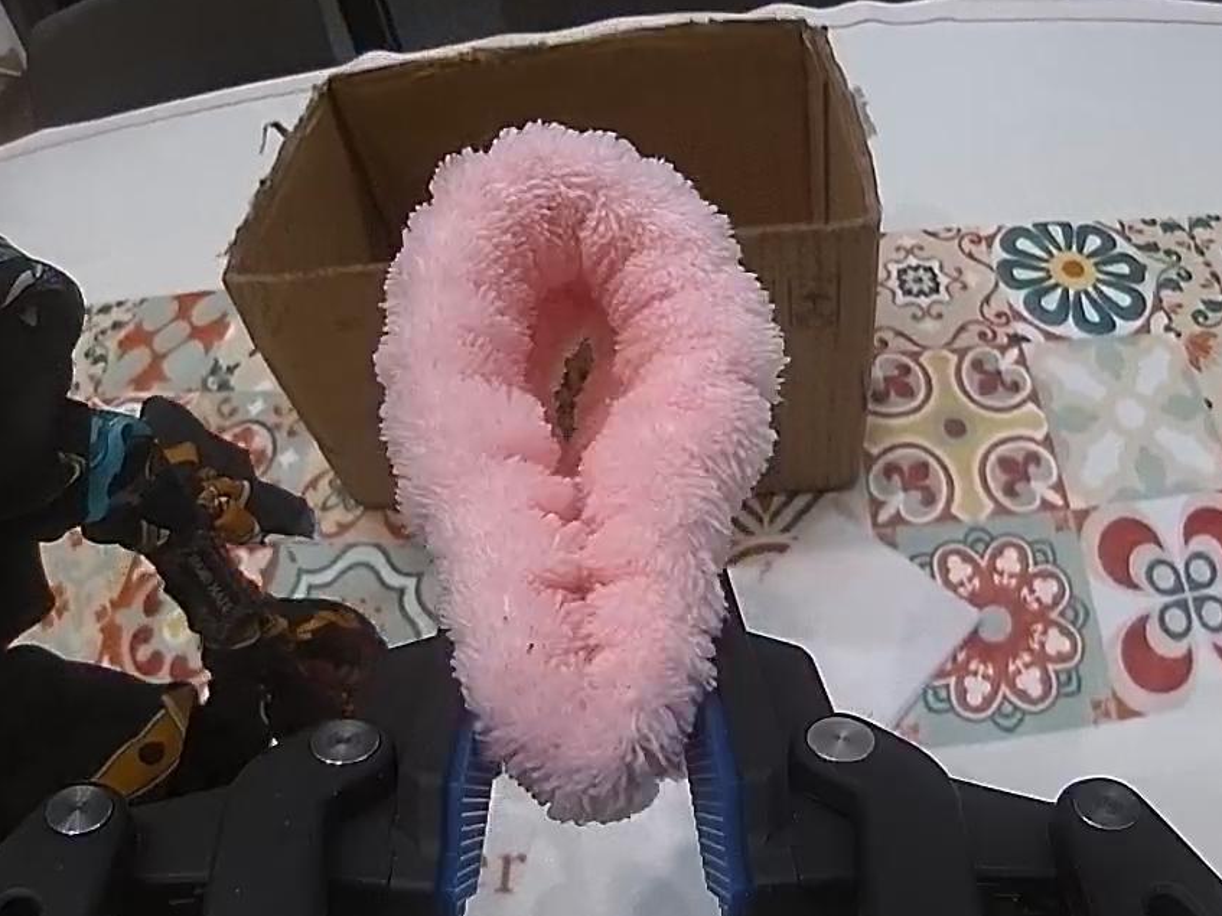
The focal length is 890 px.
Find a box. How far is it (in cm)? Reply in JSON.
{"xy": [745, 103], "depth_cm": 40.2}
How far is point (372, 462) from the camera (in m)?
0.385
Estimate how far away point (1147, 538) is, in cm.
32.8
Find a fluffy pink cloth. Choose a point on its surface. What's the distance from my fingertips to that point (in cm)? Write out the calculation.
Where the fingertips would meet: pixel (593, 584), depth ≈ 12.9 cm
Fluffy pink cloth: pixel (576, 553), depth ≈ 9.1 cm
Forward = object depth − fingertip depth = 9.1 − 12.9 = -3.8 cm
Right of the fingertips ≈ -0.2 cm
Down from the fingertips ≈ -1.4 cm
Total distance = √(forward² + right² + down²) = √((-3.8)² + (-0.2)² + (-1.4)²) = 4.1 cm
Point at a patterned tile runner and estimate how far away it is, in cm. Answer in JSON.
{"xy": [1193, 455], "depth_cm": 34.9}
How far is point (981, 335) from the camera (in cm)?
42.6
